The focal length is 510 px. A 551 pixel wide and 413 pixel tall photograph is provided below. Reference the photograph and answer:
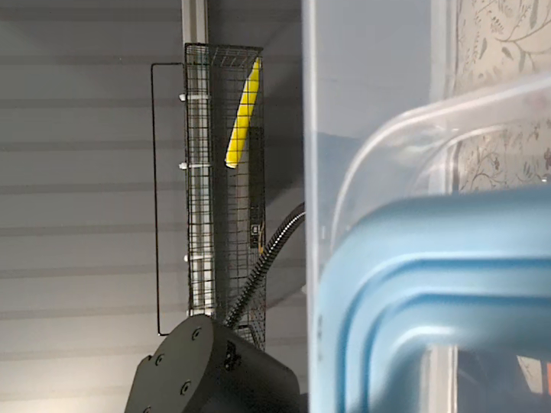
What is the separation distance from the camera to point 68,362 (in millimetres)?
821

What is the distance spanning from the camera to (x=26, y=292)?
81.3cm

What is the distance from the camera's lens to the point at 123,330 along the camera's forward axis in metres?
0.807

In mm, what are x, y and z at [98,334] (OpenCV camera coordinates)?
(-244, 171, 811)

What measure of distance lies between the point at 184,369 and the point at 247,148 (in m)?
0.386

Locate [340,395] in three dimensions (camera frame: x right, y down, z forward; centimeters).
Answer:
(1.0, 2.6, 7.6)

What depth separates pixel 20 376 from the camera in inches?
32.65

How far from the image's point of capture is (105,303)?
0.805 m

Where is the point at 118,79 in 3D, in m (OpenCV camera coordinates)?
(-0.212, -0.169, 0.763)

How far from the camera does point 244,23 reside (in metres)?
0.740

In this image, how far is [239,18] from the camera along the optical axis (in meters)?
0.739

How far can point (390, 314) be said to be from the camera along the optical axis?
0.072 m

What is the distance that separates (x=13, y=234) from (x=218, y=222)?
11.33 inches

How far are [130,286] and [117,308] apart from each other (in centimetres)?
3.5

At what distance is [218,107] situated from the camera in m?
0.740

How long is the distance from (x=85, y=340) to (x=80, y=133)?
28.0 cm
